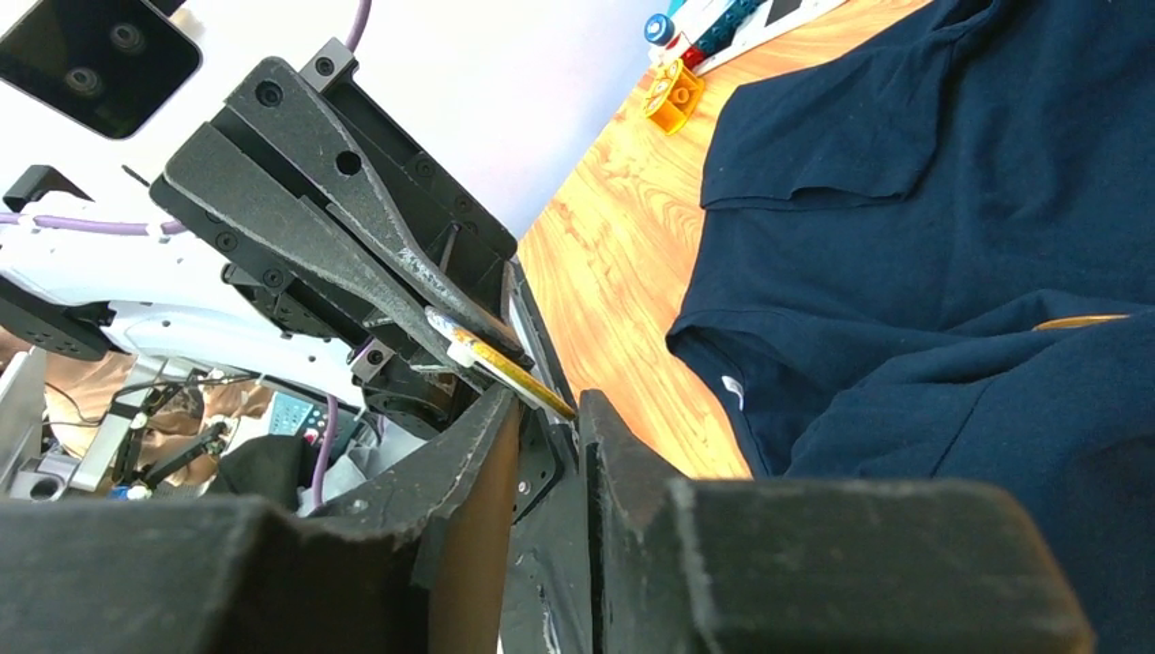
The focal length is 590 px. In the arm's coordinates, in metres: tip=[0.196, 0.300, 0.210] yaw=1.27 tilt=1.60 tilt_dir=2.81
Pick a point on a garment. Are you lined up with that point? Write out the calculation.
Garment: at (928, 191)
Spot straight below the gripper: (548, 394)
Offset right in the picture ~ 0.084 m
Offset up in the picture ~ 0.174 m
Picture right, in the arm's axes = (cos(yaw), sin(yaw)) = (cos(1.27), sin(1.27)) = (0.296, 0.955)
Picture up, in the arm's axes = (-sin(yaw), cos(yaw)) = (-0.955, 0.296)
Move = offset right * picture right + offset up * picture up = 0.084 * (0.296, 0.955) + 0.174 * (-0.955, 0.296) = (-0.141, 0.132) m
Goal = tip + move = (0.196, 0.300) + (-0.141, 0.132) = (0.055, 0.432) m
Length of the move = sqrt((-0.141)**2 + 0.132**2) = 0.193 m
Lined up (within 0.02 m)? 0.193 >= 0.02, so no
